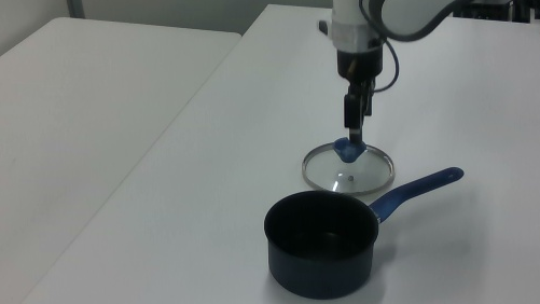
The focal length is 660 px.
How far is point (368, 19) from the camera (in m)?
1.014
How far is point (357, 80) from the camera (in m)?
1.081
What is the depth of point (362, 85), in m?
1.090
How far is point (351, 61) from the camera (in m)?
1.066
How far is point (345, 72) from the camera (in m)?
1.085
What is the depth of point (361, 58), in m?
1.057
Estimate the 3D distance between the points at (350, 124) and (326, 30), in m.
0.162
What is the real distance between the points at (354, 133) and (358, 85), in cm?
8.4
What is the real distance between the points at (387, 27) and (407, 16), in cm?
3.4
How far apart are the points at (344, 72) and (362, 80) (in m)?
0.033
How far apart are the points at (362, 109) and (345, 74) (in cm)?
6.7
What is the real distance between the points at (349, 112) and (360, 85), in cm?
4.8
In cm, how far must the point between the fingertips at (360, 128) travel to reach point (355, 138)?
5.6
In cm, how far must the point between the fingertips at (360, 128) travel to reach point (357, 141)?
5.7
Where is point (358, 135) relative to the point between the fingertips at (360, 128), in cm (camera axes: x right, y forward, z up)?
-1.5, -5.7, -1.6
